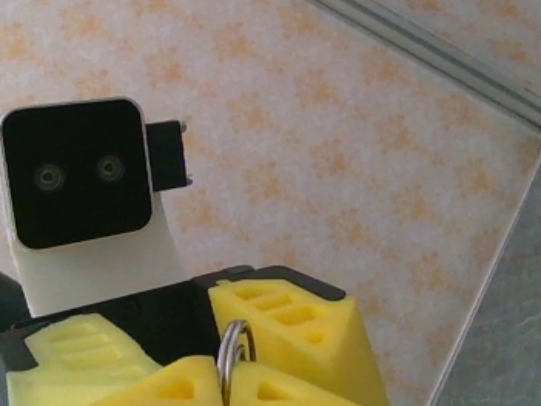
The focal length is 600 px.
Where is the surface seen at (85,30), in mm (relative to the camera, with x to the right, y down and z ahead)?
(-236, -220, 742)

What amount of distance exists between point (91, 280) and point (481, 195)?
72.4 centimetres

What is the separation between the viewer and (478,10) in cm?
68.6

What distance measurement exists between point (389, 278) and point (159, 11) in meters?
0.457

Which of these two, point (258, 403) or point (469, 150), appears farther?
point (469, 150)

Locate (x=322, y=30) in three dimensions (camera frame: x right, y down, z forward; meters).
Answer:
(0.069, -0.230, 0.793)

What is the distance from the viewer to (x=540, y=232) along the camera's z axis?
68.0cm

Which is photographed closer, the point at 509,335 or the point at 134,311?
the point at 134,311

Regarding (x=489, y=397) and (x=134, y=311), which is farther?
(x=489, y=397)

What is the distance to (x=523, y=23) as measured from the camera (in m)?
0.672

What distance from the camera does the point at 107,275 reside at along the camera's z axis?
0.187 metres

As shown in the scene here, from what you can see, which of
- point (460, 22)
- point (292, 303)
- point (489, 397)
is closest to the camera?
point (292, 303)

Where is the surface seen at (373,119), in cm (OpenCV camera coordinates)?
(13.6, -11.1, 80.3)

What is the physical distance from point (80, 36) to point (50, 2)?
2.31 inches

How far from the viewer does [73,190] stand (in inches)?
7.02

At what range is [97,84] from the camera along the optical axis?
2.440 ft

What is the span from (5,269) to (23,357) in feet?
2.158

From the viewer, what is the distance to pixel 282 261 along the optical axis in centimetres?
78.1

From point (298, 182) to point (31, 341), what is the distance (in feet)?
2.161

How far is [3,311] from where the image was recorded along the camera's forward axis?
0.234 meters

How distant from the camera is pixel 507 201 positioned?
2.728 feet

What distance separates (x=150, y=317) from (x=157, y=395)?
9.9 centimetres

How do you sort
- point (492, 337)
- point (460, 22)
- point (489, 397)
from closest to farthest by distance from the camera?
1. point (489, 397)
2. point (492, 337)
3. point (460, 22)
